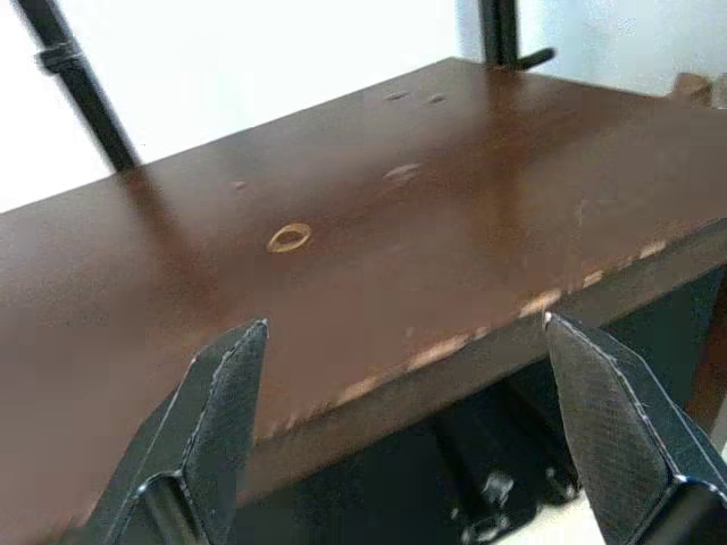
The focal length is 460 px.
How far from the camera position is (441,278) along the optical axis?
32.2 cm

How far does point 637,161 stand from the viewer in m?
0.392

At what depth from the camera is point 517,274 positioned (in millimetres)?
309

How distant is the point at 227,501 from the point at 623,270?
288 mm

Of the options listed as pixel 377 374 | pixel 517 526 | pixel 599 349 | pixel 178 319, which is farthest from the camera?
pixel 517 526

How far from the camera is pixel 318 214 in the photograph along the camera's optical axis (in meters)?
0.441

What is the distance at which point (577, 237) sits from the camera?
326mm

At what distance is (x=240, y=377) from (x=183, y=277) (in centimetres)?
33.7

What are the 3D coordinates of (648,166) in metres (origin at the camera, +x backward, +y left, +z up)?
(-0.383, -0.233, 0.087)

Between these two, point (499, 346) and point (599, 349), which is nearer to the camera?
point (599, 349)

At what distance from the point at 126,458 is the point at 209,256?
37.2 centimetres

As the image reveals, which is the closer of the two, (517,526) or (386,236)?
(386,236)

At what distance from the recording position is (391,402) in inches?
10.56

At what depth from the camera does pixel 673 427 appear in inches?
2.83

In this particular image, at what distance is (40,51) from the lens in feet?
2.263

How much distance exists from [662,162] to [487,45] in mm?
728

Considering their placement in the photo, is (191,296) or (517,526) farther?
(517,526)

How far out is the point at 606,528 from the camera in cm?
8.2

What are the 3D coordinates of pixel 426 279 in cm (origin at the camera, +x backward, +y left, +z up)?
(-32.4, -4.1, -0.7)

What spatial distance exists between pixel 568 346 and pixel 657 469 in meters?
0.035

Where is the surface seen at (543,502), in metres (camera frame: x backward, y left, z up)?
(-0.775, -0.296, -0.392)

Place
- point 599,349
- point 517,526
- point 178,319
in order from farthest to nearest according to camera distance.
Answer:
point 517,526
point 178,319
point 599,349

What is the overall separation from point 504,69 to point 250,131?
41.2cm
